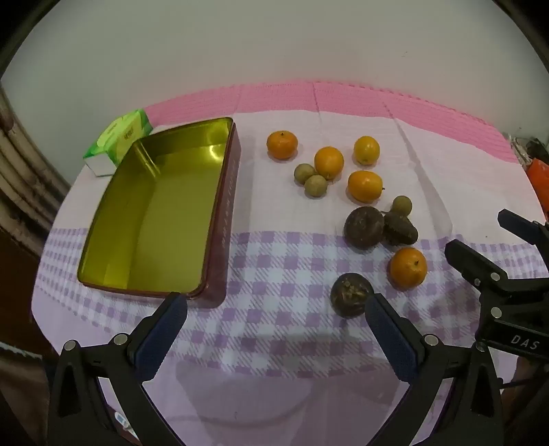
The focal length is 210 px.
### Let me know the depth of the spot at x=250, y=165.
Depth: 26.7 cm.

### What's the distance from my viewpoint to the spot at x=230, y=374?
That's 14.8 cm.

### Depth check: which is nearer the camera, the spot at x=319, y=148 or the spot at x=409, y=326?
Pretty sure it's the spot at x=409, y=326.

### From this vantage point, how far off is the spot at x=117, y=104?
40.1 cm or so.

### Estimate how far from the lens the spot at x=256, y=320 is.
The depth is 17.1 cm.

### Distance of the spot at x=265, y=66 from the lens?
The camera is 36.1 cm from the spot at x=265, y=66.

